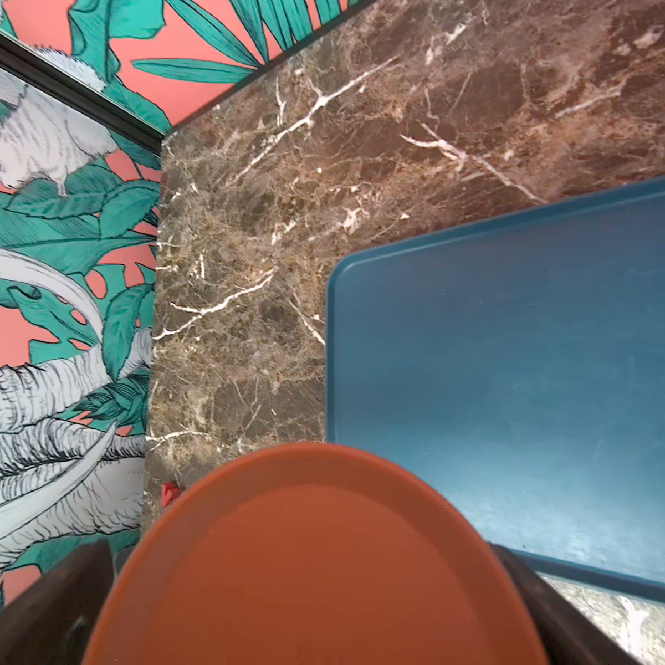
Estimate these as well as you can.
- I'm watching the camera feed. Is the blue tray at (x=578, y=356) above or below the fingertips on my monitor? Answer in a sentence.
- The blue tray at (x=578, y=356) appears above the fingertips in the image.
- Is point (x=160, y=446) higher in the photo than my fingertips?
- Yes.
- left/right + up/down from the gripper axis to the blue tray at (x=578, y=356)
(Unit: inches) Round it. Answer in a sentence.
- The sideways and vertical offset from the gripper's axis to the blue tray at (x=578, y=356) is 9 inches to the right and 2 inches down.
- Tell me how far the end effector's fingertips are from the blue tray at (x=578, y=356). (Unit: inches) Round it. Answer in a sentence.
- The distance from the fingertips to the blue tray is 12 inches.
